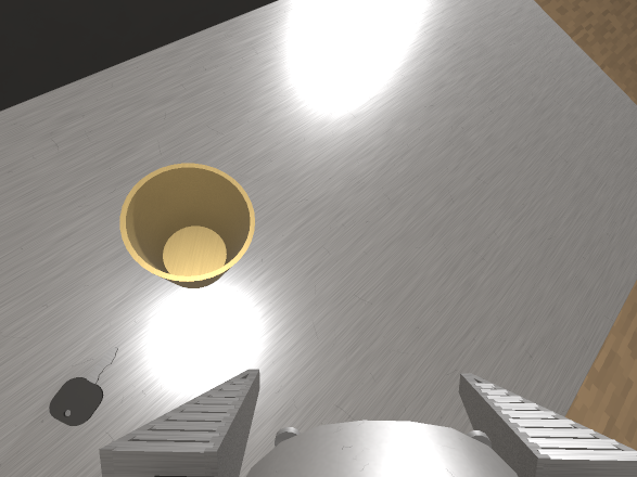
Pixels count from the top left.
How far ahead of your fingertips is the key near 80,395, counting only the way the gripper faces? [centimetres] 10.7 cm
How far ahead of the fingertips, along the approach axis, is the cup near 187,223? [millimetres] 179 mm
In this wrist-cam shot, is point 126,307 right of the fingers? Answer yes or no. No
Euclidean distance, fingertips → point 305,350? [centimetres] 18.4 cm
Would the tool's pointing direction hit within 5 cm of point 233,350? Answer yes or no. No
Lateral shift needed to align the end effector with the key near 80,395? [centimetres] 17.2 cm to the left
